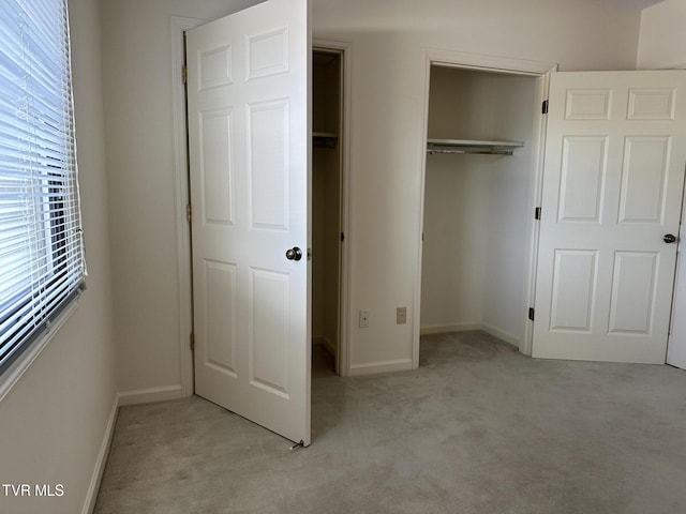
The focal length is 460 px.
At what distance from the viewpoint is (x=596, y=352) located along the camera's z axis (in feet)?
11.3

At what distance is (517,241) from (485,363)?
1051mm

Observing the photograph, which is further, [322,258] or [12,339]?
[322,258]

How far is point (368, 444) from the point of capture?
7.41ft

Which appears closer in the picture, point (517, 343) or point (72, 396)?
point (72, 396)

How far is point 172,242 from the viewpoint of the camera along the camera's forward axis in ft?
8.66

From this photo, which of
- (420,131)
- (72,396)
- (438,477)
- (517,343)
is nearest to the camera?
(72,396)

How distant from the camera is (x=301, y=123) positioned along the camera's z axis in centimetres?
210

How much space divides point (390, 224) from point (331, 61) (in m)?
1.34

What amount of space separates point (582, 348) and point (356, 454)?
218 centimetres

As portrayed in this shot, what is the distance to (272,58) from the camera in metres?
2.19

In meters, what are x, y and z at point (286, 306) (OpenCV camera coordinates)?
(-0.28, 0.24, 2.24)

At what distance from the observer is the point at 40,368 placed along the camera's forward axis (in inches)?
49.5

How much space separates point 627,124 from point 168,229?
3.17m

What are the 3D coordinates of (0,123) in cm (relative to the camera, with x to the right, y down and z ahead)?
(-79, -31, 106)

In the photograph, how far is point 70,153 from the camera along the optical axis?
1732mm

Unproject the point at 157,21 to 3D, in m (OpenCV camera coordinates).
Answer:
(-1.00, -1.27, 2.47)

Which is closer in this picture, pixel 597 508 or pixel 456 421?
pixel 597 508

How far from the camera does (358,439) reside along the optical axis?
2.31 metres

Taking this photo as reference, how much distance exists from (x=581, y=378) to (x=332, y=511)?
6.99 ft

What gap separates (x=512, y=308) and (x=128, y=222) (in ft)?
9.71

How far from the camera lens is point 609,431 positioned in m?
2.41

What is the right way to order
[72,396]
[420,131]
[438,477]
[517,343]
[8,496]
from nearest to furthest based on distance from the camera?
[8,496]
[72,396]
[438,477]
[420,131]
[517,343]
